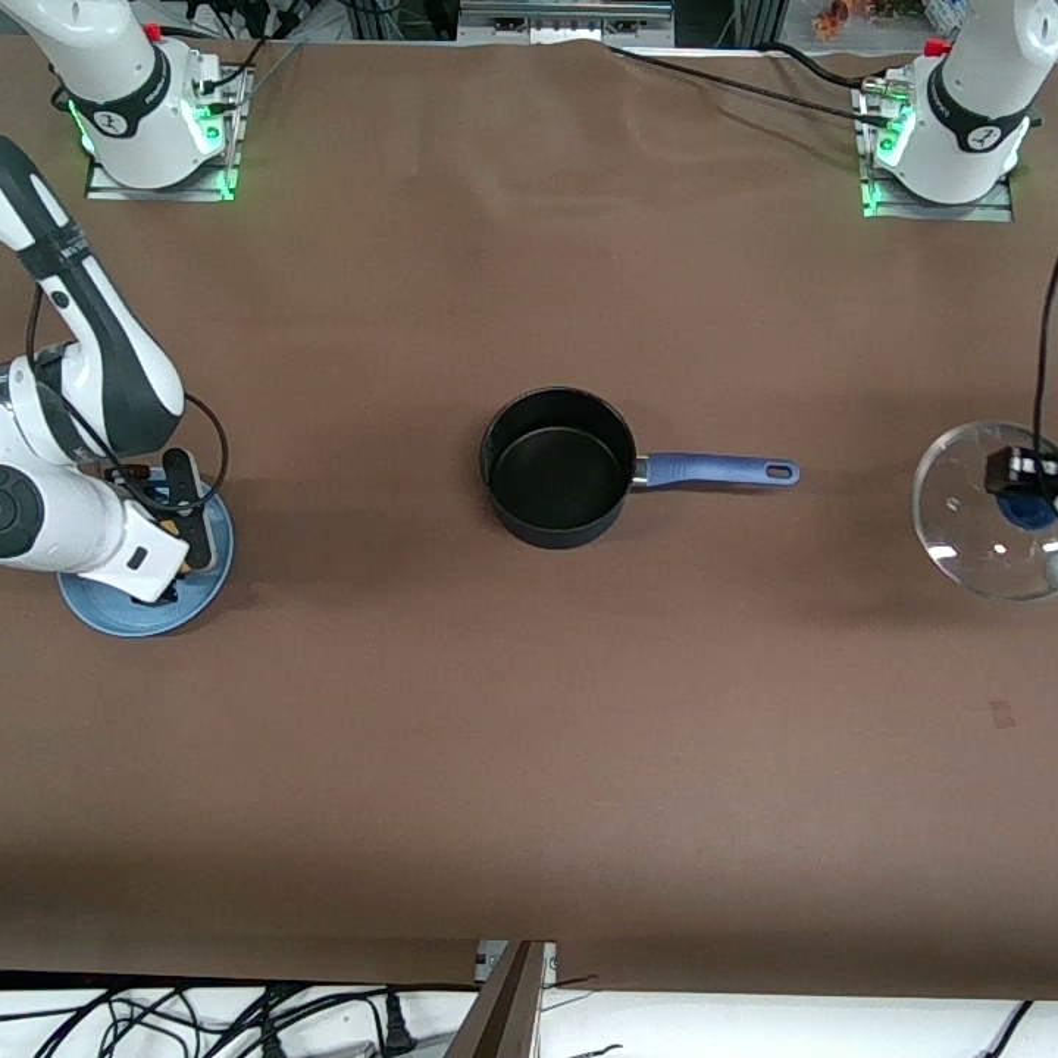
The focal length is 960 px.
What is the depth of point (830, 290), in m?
1.209
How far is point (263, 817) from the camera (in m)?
1.007
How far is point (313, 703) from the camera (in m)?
1.044
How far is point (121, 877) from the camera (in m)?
0.985
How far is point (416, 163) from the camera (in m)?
1.261
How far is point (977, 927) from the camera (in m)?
0.973
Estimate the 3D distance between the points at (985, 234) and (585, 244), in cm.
51.7
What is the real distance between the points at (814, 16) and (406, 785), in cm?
199.8
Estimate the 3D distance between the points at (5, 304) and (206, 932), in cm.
80.5
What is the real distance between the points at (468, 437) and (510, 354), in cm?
12.3
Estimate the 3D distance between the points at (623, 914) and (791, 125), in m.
1.017
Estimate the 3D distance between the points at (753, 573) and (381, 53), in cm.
87.7
